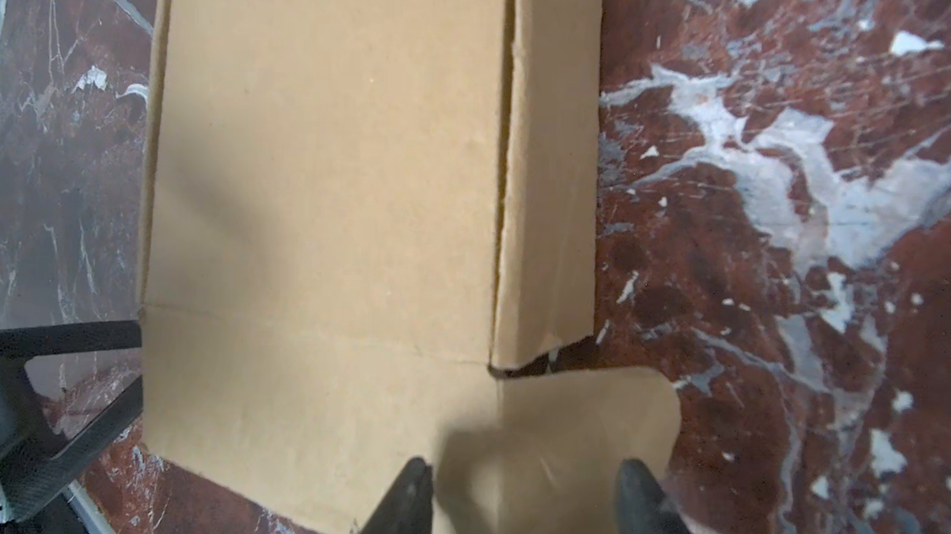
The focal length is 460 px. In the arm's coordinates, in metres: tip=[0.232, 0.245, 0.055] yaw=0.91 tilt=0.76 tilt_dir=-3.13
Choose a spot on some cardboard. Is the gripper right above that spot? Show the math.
Cardboard: at (370, 154)
Where the gripper would land: (512, 479)
Gap right in the image ~ -0.037 m
Gap up in the image ~ 0.067 m
Image right, in the arm's axes = (cos(yaw), sin(yaw)) = (cos(0.91), sin(0.91)) = (0.614, 0.790)
Image up, in the arm's axes = (-sin(yaw), cos(yaw)) = (-0.790, 0.614)
Move = gap right * image right + gap up * image up = -0.037 * (0.614, 0.790) + 0.067 * (-0.790, 0.614) = (-0.076, 0.012) m
Goal = tip + move = (0.232, 0.245) + (-0.076, 0.012) = (0.156, 0.257) m
Distance to move = sqrt((-0.076)**2 + 0.012**2) = 0.077 m
Lined up (within 0.02 m)? 0.077 >= 0.02, so no
